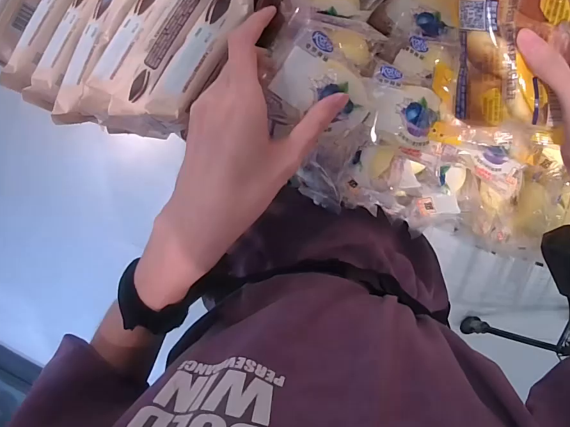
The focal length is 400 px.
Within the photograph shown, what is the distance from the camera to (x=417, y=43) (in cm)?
28.6

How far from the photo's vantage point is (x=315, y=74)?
24.9cm

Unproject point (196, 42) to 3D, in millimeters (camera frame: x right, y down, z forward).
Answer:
(-62, -114, 246)

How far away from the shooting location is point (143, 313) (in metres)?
0.275

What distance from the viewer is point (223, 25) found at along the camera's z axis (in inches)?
9.79

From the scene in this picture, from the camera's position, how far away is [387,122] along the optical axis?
296 mm

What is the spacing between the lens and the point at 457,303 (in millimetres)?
1367

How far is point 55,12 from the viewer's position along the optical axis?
0.241 m

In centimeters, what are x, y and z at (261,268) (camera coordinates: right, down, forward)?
(-2.4, 5.6, 40.3)

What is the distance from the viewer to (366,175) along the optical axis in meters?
0.330

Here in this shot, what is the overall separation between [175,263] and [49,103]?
161mm

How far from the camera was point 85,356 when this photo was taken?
272mm

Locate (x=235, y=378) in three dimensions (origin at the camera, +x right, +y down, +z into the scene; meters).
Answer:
(-0.030, 0.096, 0.214)
